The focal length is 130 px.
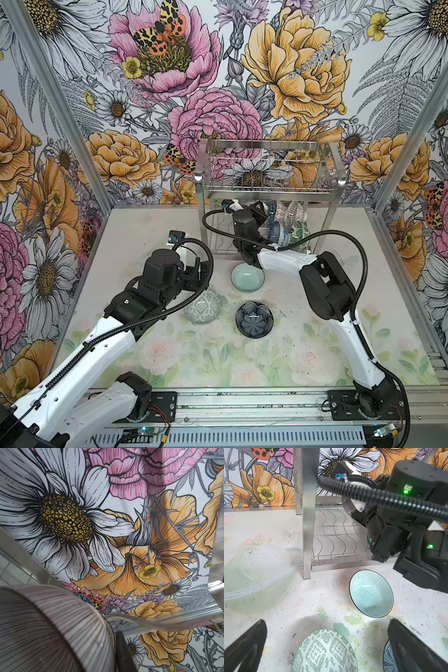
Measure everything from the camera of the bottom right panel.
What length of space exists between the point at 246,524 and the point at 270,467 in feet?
0.657

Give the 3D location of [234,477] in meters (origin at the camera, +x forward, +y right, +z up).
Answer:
(0.389, -0.338, 0.257)

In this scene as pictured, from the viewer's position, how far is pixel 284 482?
0.450m

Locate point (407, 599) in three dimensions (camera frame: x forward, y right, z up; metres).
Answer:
(0.398, 0.214, -0.110)

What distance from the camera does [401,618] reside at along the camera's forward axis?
365mm

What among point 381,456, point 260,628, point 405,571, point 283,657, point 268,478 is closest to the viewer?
point 260,628

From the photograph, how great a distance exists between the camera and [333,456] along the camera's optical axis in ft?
1.425

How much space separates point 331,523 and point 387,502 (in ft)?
1.159

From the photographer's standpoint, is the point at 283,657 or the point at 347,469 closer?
the point at 347,469

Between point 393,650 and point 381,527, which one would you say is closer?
point 393,650

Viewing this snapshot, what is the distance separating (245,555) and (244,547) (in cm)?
2.9

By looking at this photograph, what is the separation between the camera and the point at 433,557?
0.166 m

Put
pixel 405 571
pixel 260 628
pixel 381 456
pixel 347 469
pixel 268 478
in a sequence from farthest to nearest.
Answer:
pixel 381 456 > pixel 268 478 > pixel 347 469 > pixel 405 571 > pixel 260 628

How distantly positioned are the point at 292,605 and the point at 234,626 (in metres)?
0.128

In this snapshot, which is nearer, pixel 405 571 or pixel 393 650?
pixel 393 650

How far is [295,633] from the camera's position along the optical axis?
0.290 m

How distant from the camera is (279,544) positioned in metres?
0.403

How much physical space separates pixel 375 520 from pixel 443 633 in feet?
1.213

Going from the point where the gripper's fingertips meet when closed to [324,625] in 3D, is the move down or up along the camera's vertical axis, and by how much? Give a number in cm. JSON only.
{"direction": "down", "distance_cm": 10.2}

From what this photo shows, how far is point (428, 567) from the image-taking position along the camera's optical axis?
6.72 inches

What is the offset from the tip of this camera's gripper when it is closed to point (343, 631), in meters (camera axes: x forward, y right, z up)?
(0.220, 0.024, -0.114)

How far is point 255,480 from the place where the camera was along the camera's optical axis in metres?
0.416

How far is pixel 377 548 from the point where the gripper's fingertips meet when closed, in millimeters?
153

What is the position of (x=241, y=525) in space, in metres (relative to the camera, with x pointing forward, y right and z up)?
(0.409, -0.326, 0.111)

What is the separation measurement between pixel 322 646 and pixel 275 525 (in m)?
0.387

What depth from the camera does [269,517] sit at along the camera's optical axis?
17.89 inches

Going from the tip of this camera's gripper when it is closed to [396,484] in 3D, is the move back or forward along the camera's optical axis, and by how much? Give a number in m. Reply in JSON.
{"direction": "forward", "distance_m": 0.045}
